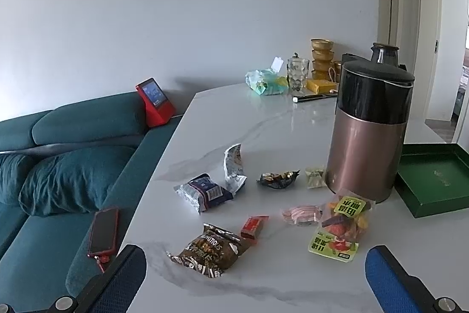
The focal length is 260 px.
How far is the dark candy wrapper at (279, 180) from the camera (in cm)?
51.3
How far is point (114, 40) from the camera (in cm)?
104.7
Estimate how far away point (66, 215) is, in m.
0.950
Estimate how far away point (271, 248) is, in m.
0.393
